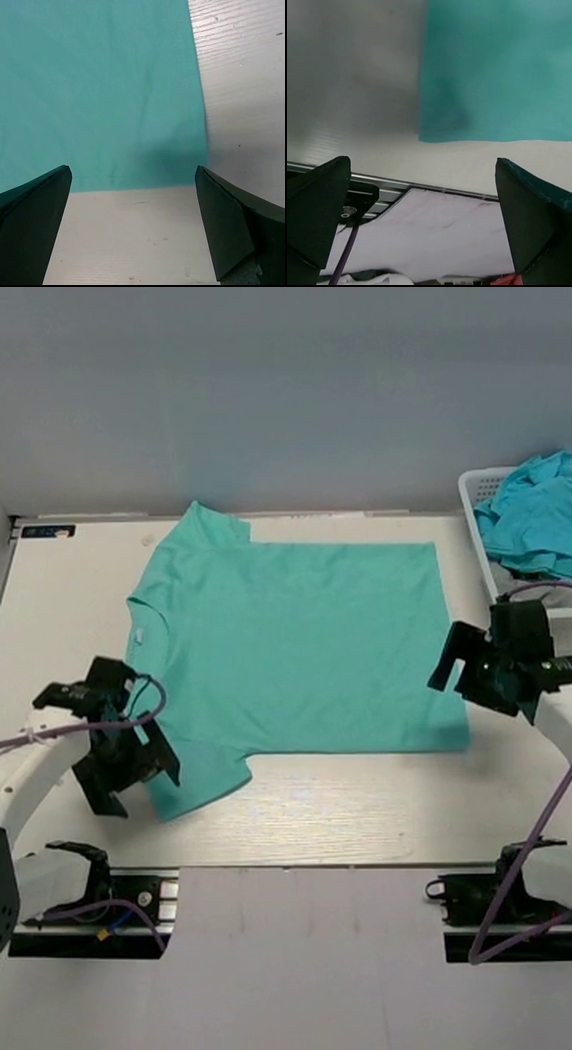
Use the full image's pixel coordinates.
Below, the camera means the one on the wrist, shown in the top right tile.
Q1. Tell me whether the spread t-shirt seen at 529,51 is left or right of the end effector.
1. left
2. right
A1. 2

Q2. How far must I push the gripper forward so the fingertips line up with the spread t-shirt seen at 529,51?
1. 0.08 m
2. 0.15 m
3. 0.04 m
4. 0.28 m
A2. 3

